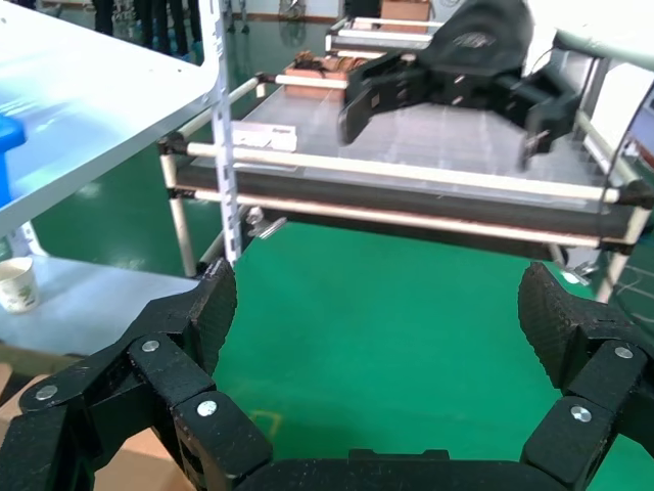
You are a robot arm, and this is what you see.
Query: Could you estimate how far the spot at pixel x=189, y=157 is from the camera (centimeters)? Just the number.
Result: 110.9
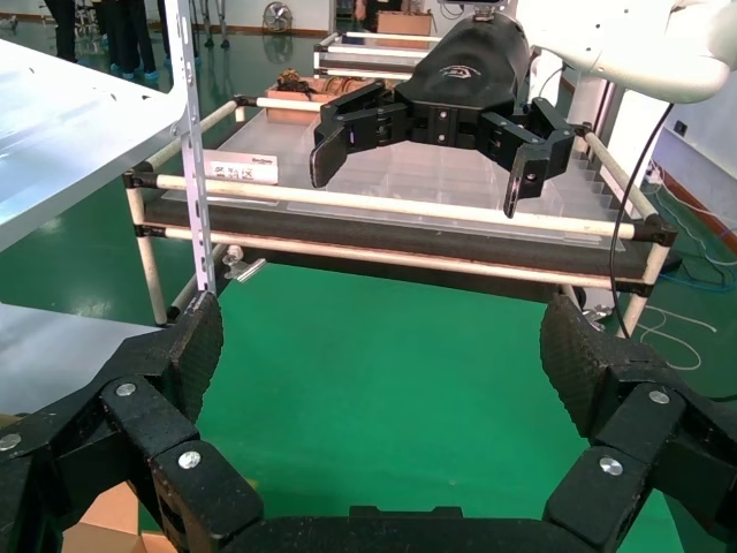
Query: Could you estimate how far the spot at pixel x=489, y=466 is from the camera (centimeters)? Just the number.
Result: 54.8
